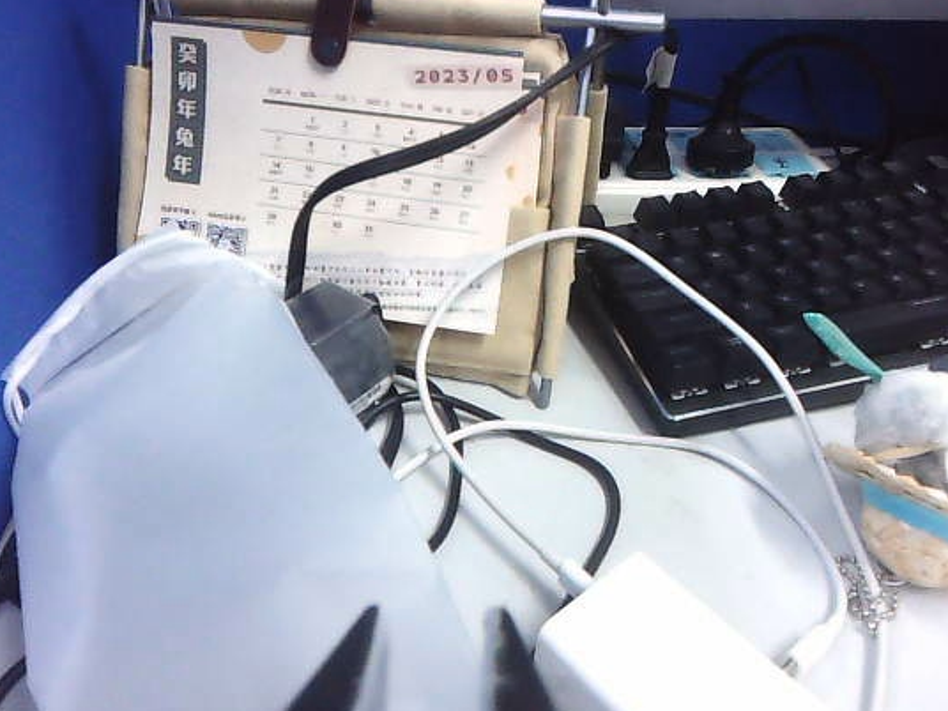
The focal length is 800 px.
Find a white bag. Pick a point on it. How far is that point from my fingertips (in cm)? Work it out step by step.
Where the fingertips would meet: pixel (437, 621), depth: about 9.5 cm
White bag: pixel (211, 517), depth: about 21.3 cm
Ahead = object depth - fingertip depth = 21.3 - 9.5 = 11.8 cm
Right of the fingertips: about -7.1 cm
Down from the fingertips: about 2.0 cm
Total distance = sqrt(ahead^2 + right^2 + down^2) = sqrt(11.8^2 + (-7.1)^2 + 2.0^2) = 13.9 cm
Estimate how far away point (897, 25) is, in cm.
52.5
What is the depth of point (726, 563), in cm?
27.5
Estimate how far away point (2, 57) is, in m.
0.294
